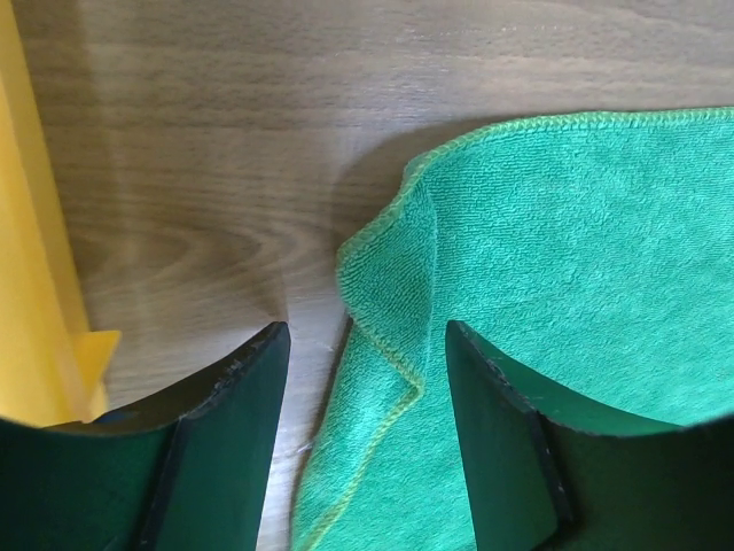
Input: I'd like the distance from the camera to pixel x=291, y=265. Give it in cm.
Output: 14.9
Input: Can you tell how far pixel x=569, y=237 is from the camera in cm?
Output: 16.9
Input: how far away is pixel x=419, y=74 from the camera in this shot
Give it in cm.
Output: 13.5
Input: How much distance separates the camera from pixel x=436, y=90 in cm?
Output: 13.8
Input: Distance of pixel x=656, y=98 from the lens in cm?
Output: 15.8
